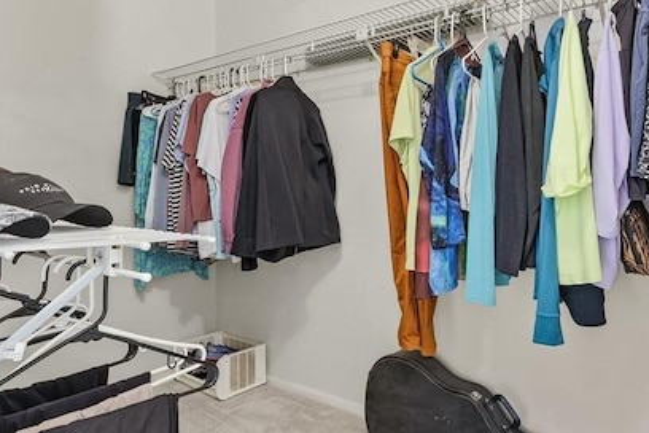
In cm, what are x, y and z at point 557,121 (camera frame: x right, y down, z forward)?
(60, -24, 116)

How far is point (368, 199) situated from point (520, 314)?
855 millimetres

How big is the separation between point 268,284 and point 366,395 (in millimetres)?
921

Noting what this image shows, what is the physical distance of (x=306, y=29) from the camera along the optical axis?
2.50m

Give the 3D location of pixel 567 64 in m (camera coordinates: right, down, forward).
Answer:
(0.63, -0.39, 1.17)

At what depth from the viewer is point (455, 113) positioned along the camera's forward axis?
1.47m

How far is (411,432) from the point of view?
190 cm

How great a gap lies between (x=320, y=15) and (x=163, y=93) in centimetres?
106

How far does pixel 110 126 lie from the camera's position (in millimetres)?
2648

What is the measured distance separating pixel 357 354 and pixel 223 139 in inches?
47.6

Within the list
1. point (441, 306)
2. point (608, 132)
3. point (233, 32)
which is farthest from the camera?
point (233, 32)

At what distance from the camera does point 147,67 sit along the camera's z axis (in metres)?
2.76

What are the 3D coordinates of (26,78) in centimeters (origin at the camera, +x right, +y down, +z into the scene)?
(-138, -65, 235)

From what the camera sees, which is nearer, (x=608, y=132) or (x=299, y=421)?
(x=608, y=132)

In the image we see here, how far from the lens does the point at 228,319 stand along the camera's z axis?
9.86 ft

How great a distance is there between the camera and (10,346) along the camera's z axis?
76 centimetres

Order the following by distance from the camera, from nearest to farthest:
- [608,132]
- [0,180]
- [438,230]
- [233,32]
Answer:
[0,180]
[608,132]
[438,230]
[233,32]

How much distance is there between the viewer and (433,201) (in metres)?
1.50

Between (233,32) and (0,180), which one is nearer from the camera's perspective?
(0,180)

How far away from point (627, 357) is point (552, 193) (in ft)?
2.80

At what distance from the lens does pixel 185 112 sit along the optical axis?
234cm

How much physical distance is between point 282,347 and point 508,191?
69.6 inches

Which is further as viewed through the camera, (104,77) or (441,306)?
(104,77)
